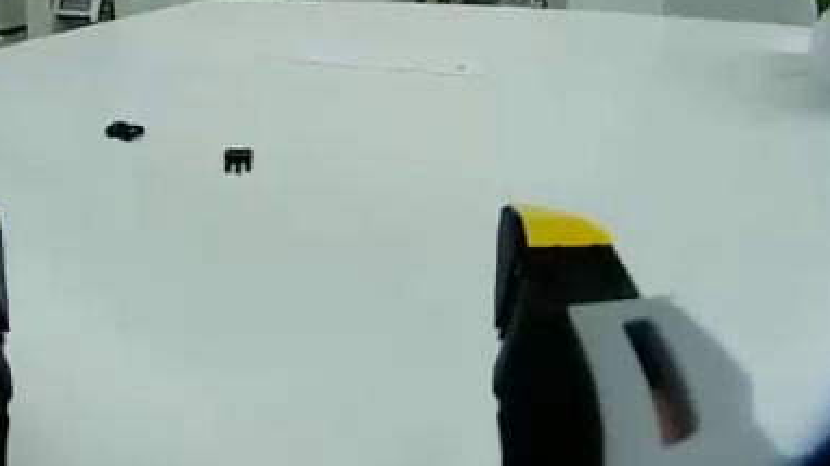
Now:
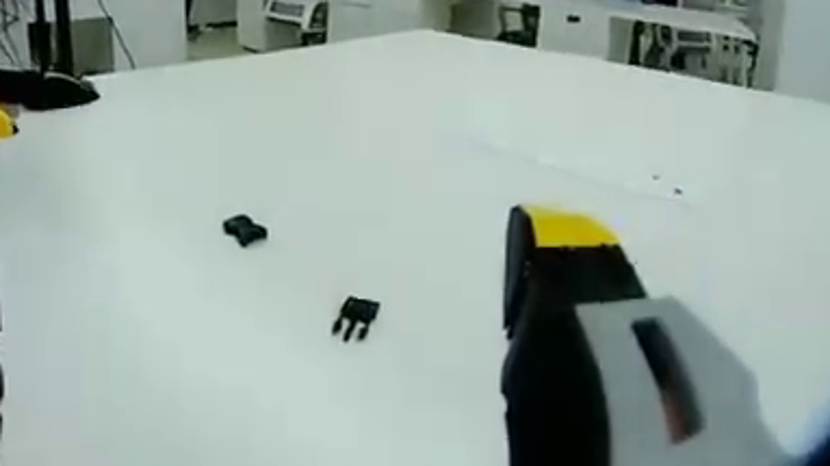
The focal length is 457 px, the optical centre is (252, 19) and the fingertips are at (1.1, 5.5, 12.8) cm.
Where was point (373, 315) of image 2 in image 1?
[251, 157]
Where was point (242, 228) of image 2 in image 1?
[122, 130]
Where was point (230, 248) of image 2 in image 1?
[116, 148]
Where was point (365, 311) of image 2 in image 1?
[244, 155]
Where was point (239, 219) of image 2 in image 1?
[118, 125]
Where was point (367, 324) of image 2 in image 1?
[248, 162]
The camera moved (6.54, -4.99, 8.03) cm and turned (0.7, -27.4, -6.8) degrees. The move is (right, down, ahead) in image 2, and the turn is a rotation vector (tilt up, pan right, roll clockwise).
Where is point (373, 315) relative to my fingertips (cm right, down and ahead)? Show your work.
In image 1: (251, 157)
Lens distortion: too large to triangulate
Depth by eye ≈ 20.6 cm
Right of the camera ≈ 6.7 cm
Down from the camera ≈ 16.3 cm
Offset = (right, down, depth) - fingertips = (6.7, 16.3, 20.6) - (1.1, 5.5, 12.8) = (5.6, 10.8, 7.8) cm
Is that point where the fingertips would close? no
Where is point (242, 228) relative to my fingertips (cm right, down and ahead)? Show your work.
In image 1: (122, 130)
Lens distortion: too large to triangulate
Depth by eye ≈ 29.5 cm
Right of the camera ≈ -0.7 cm
Down from the camera ≈ 14.6 cm
Offset = (right, down, depth) - fingertips = (-0.7, 14.6, 29.5) - (1.1, 5.5, 12.8) = (-1.8, 9.1, 16.7) cm
Is that point where the fingertips would close? no
